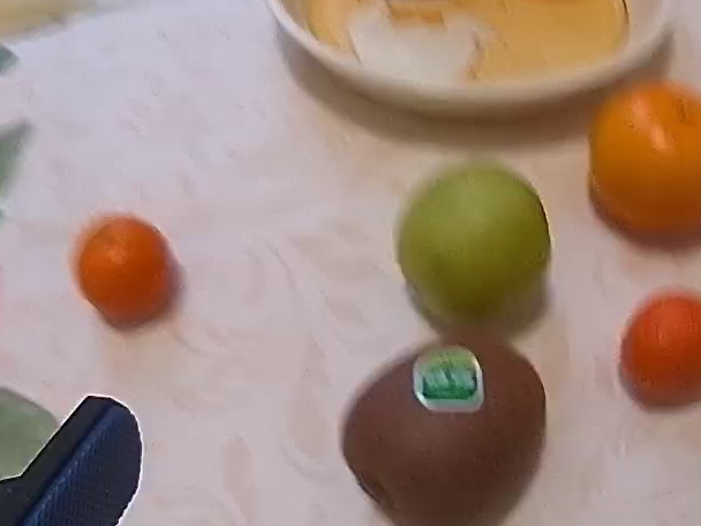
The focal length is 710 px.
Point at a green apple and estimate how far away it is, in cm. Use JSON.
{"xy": [476, 227], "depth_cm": 21.7}
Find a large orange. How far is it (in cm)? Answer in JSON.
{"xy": [662, 149], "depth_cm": 24.3}
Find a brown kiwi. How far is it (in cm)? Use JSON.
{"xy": [444, 441], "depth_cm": 18.1}
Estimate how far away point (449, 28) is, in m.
0.337
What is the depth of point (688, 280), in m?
0.260
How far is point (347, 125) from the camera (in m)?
0.304
